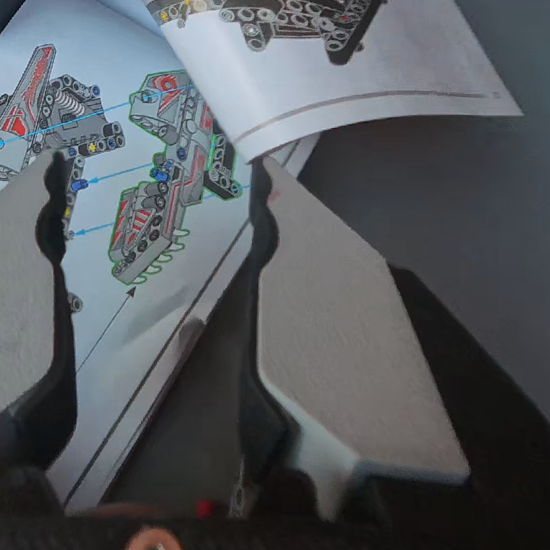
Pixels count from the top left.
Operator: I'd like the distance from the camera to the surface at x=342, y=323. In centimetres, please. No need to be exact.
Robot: Approximately 9 centimetres
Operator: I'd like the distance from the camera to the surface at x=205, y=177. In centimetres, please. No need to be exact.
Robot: Approximately 19 centimetres
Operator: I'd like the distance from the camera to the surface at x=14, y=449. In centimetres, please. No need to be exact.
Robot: Approximately 7 centimetres
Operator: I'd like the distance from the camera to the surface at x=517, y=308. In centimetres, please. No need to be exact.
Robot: Approximately 23 centimetres
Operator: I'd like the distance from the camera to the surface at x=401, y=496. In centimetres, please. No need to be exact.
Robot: Approximately 7 centimetres
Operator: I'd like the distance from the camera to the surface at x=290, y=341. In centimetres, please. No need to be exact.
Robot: Approximately 8 centimetres
